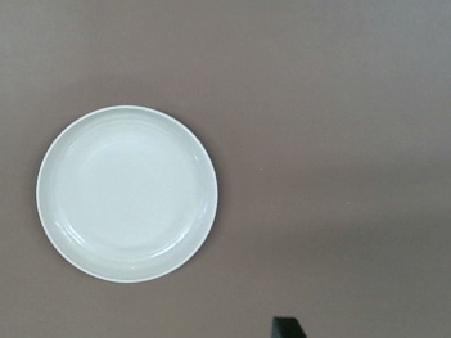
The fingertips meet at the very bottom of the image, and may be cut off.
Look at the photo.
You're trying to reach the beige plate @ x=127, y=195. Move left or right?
Left, no doubt.
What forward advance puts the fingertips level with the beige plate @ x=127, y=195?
The beige plate @ x=127, y=195 is 40.0 centimeters ahead.
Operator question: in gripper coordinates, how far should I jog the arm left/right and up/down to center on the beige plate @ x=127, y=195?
Shift 2.5 centimeters to the left and 4.2 centimeters down.
